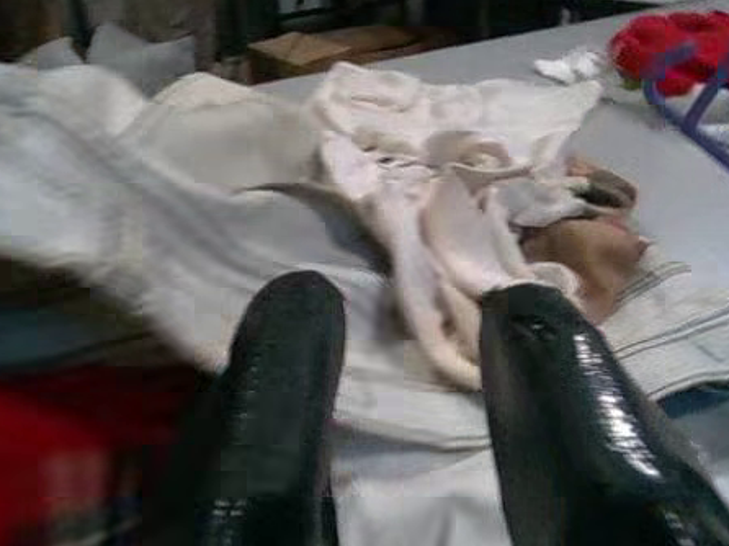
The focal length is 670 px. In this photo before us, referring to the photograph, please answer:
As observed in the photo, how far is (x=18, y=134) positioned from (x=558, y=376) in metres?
0.144

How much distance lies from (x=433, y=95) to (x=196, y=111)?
1.270 feet

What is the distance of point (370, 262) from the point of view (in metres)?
0.292

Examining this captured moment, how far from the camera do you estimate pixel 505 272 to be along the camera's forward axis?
0.995 ft

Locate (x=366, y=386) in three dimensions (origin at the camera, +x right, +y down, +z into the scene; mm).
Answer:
(1, 39, 232)

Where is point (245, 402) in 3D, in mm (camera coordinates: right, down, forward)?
(-12, 13, 66)

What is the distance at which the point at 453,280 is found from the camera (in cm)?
28.8

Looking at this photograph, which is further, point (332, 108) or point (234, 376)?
point (332, 108)

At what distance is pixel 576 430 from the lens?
0.215 feet

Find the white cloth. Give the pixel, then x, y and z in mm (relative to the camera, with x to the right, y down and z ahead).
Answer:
(156, 196), at (-63, -23, 202)

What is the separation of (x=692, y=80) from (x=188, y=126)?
18.79 inches

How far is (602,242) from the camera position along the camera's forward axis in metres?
0.337

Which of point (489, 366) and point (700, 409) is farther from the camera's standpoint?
point (700, 409)

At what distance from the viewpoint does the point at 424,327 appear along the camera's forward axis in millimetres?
260

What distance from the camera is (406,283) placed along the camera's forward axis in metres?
0.274

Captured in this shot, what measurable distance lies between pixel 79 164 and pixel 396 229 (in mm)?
152

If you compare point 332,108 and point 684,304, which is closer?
point 684,304

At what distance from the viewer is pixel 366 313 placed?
0.268 m
